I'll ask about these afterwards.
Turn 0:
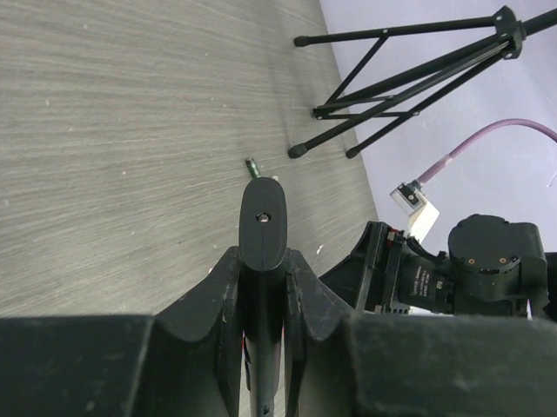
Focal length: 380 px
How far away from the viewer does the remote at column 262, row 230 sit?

4.4in

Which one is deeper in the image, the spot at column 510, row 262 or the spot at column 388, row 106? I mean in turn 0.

The spot at column 388, row 106

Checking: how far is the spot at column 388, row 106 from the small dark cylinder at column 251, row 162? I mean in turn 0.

8.1in

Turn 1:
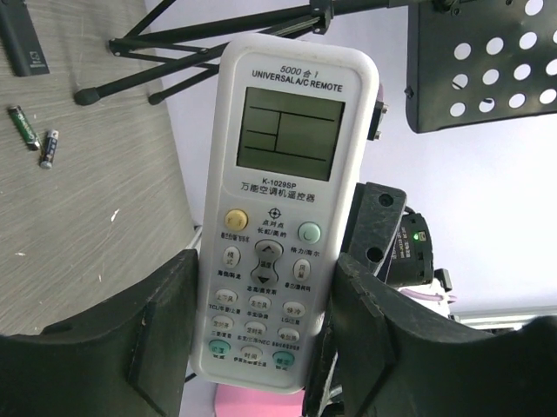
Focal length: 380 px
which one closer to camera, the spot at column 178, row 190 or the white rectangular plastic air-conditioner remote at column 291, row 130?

The white rectangular plastic air-conditioner remote at column 291, row 130

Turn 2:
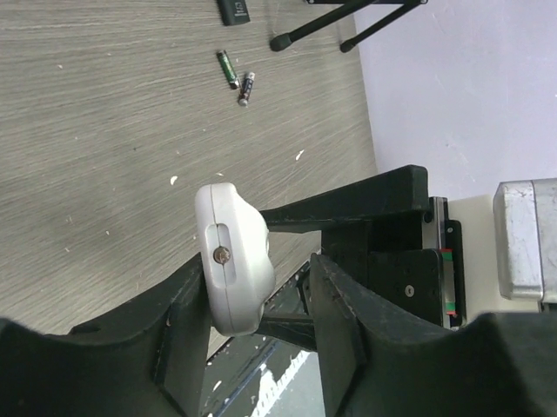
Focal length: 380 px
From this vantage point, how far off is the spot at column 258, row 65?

18.5in

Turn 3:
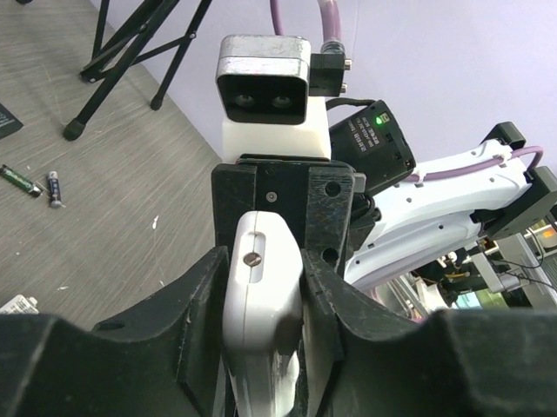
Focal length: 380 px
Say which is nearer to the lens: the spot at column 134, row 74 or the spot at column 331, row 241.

The spot at column 331, row 241

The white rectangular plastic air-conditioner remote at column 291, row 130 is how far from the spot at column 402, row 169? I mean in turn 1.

27.9in

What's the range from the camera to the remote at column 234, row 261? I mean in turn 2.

4.5in

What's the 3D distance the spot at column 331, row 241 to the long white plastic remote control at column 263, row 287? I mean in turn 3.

3.2in

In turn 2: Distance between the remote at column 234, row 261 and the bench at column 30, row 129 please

8.9in

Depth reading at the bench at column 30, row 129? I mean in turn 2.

10.1in

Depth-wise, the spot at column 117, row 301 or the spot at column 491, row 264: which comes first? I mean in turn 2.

The spot at column 491, row 264

